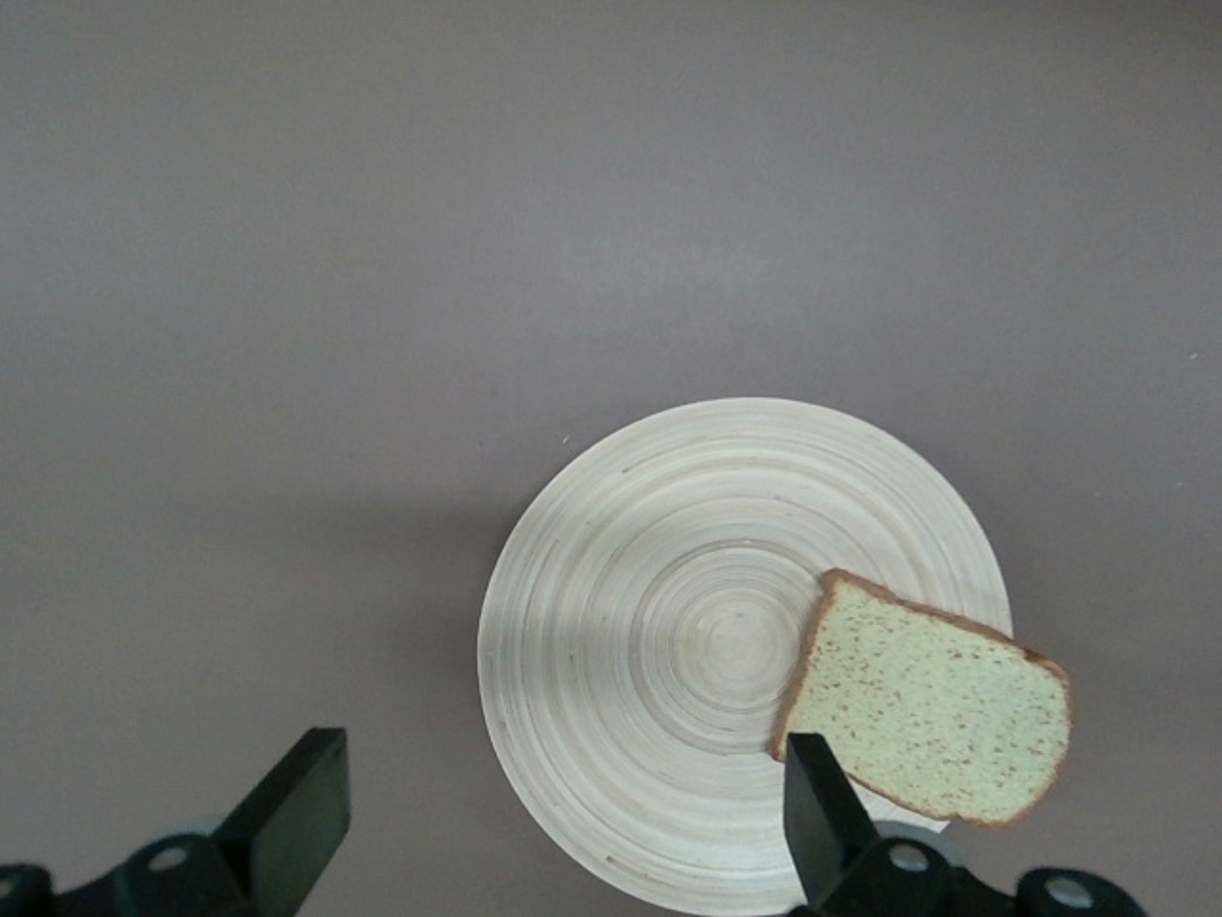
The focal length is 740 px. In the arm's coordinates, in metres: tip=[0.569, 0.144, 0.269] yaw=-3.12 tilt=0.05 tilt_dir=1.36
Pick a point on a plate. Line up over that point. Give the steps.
Plate: at (652, 600)
Where the gripper would land: (604, 516)
Offset right in the picture ≈ 0.027 m
Offset up in the picture ≈ -0.054 m
Picture right, in the arm's axes = (cos(yaw), sin(yaw)) = (cos(-3.12), sin(-3.12)) = (-1.000, -0.022)
Picture up, in the arm's axes = (-sin(yaw), cos(yaw)) = (0.022, -1.000)
Move = offset right * picture right + offset up * picture up = 0.027 * (-1.000, -0.022) + (-0.054) * (0.022, -1.000) = (-0.028, 0.053) m
Target = tip + move = (0.569, 0.144) + (-0.028, 0.053) = (0.541, 0.197) m
Length of the move = sqrt((-0.028)^2 + 0.053^2) = 0.060 m
Lined up before the move (within 0.02 m)? 0.060 >= 0.02, so no
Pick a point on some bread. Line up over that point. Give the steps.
Bread: at (940, 715)
Where the gripper would land: (604, 516)
Offset right in the picture ≈ 0.182 m
Offset up in the picture ≈ -0.108 m
Picture right, in the arm's axes = (cos(yaw), sin(yaw)) = (cos(-3.12), sin(-3.12)) = (-1.000, -0.022)
Picture up, in the arm's axes = (-sin(yaw), cos(yaw)) = (0.022, -1.000)
Move = offset right * picture right + offset up * picture up = 0.182 * (-1.000, -0.022) + (-0.108) * (0.022, -1.000) = (-0.184, 0.104) m
Target = tip + move = (0.569, 0.144) + (-0.184, 0.104) = (0.385, 0.248) m
Length of the move = sqrt((-0.184)^2 + 0.104^2) = 0.211 m
Lined up before the move (within 0.02 m)? 0.211 >= 0.02, so no
